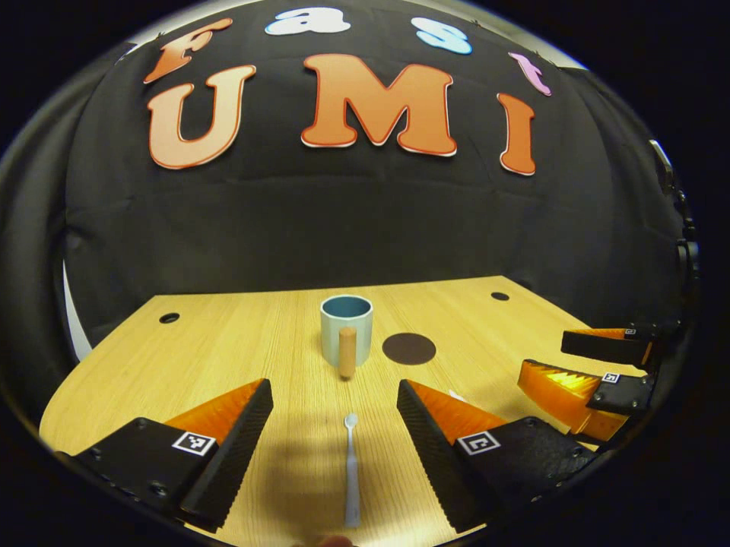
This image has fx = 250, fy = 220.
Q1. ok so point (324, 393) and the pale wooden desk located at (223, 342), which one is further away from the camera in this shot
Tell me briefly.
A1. the pale wooden desk located at (223, 342)

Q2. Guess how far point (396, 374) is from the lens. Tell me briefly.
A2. Somewhere near 35.2 centimeters.

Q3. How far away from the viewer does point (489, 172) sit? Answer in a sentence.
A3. That's 54.9 centimeters.

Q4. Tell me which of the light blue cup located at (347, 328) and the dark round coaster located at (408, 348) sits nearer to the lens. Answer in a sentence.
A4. Pretty sure it's the light blue cup.

